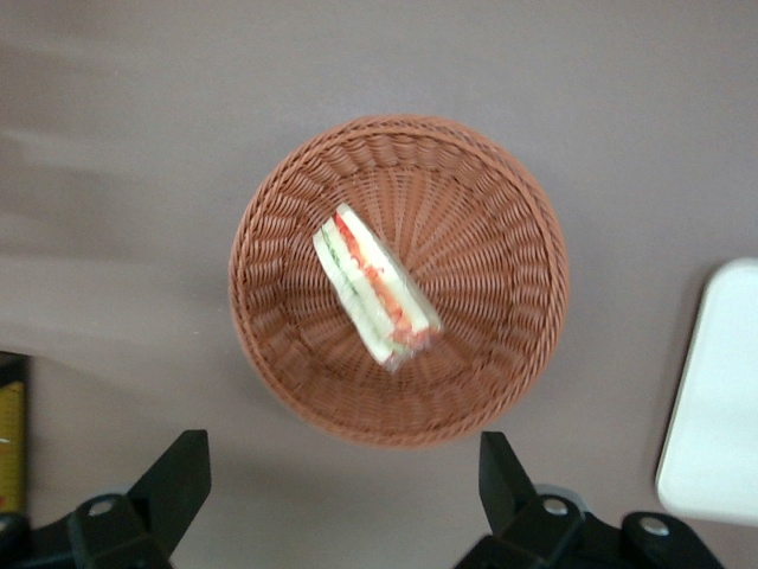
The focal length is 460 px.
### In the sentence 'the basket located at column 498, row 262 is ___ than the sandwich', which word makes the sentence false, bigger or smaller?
smaller

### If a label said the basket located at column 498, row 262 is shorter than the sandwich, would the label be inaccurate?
yes

